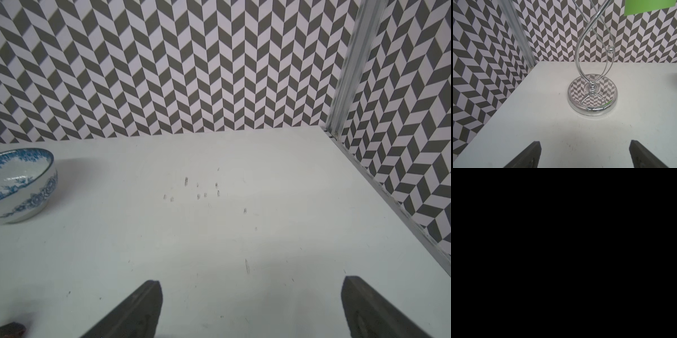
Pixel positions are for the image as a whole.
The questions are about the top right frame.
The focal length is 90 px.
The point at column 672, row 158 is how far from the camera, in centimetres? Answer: 13.6 centimetres or so.
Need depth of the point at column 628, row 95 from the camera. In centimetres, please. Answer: 25.3 centimetres.
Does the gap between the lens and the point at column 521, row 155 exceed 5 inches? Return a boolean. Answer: False
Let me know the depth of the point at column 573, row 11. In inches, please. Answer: 13.9 inches, roughly.
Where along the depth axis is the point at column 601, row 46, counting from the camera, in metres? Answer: Somewhere near 0.379 metres.
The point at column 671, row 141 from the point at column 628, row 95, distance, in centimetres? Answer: Estimated: 12.7 centimetres.
